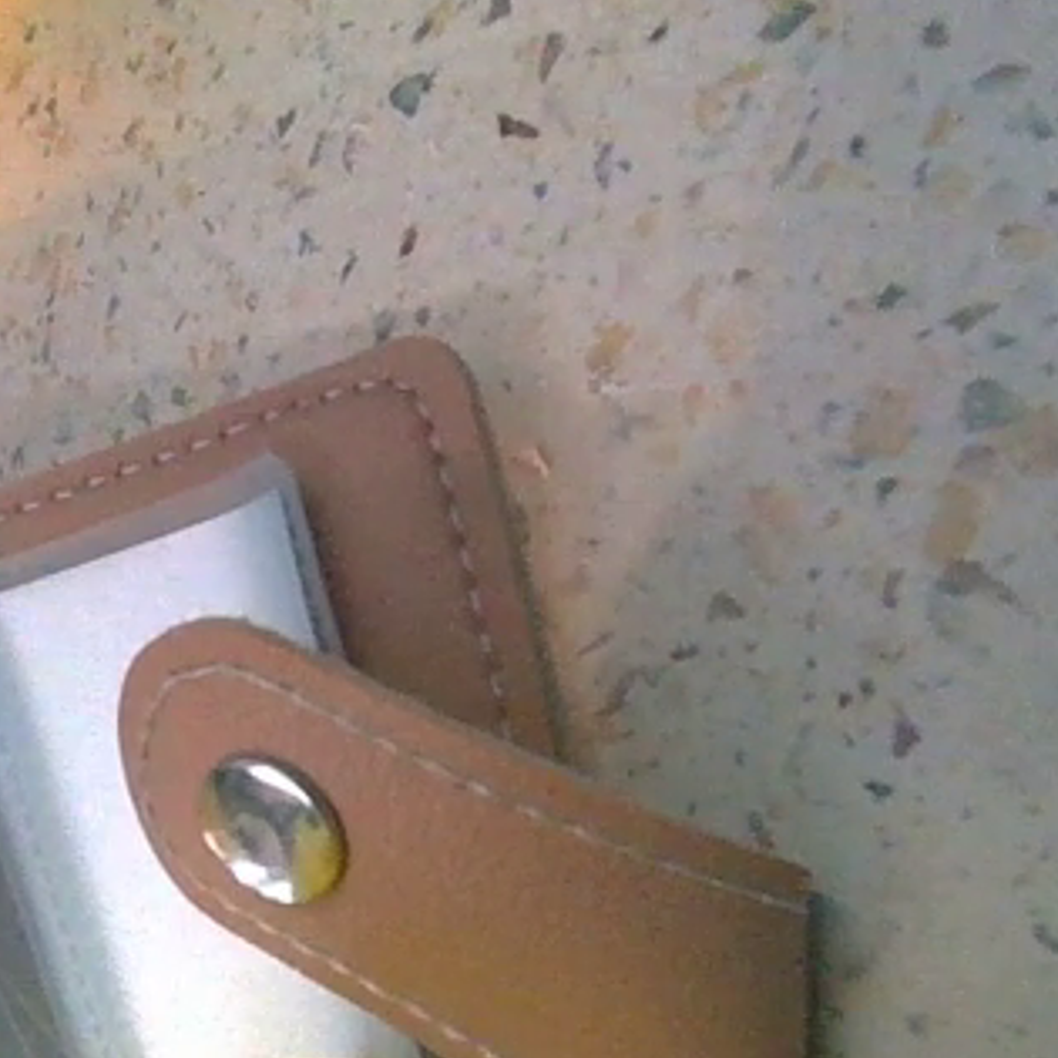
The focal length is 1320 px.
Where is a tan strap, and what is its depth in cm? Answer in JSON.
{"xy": [596, 955], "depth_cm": 7.3}
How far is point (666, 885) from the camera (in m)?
0.07
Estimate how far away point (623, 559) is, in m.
0.09
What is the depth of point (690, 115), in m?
0.09
